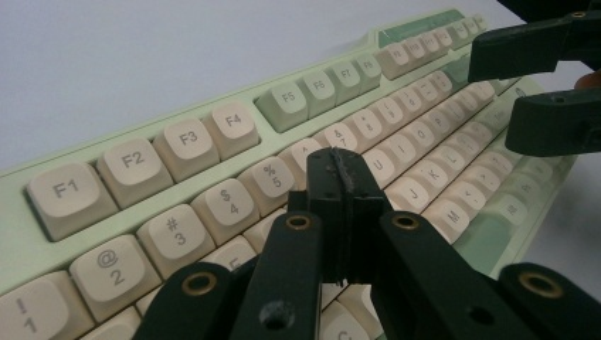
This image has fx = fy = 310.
Along the optical axis, what's the offset from the surface at (163, 183) to the surface at (366, 94)?
1. 20 millimetres 2. 62 millimetres 3. 35 millimetres
-> 2
Along the optical axis, what's the offset from the surface at (396, 231) to the surface at (34, 173)?
1. 15 millimetres 2. 26 millimetres 3. 8 millimetres
-> 2
Along the optical axis, what's the offset from the surface at (350, 201) to the surface at (554, 203)?
1. 232 millimetres 2. 138 millimetres
-> 2
The surface at (465, 210) is how far from the camera?
1. 141 millimetres 2. 606 millimetres 3. 292 millimetres 4. 68 millimetres
-> 1
